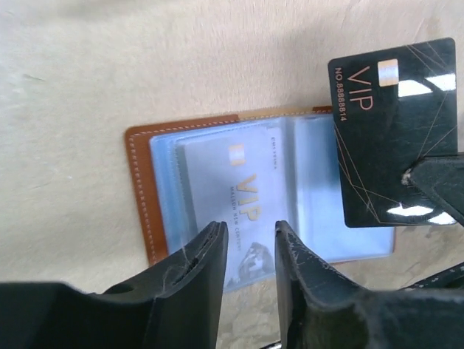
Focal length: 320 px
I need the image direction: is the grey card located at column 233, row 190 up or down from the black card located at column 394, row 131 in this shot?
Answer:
down
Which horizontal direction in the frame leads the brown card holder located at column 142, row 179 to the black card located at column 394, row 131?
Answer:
right
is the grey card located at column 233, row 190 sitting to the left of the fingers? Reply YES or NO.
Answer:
YES
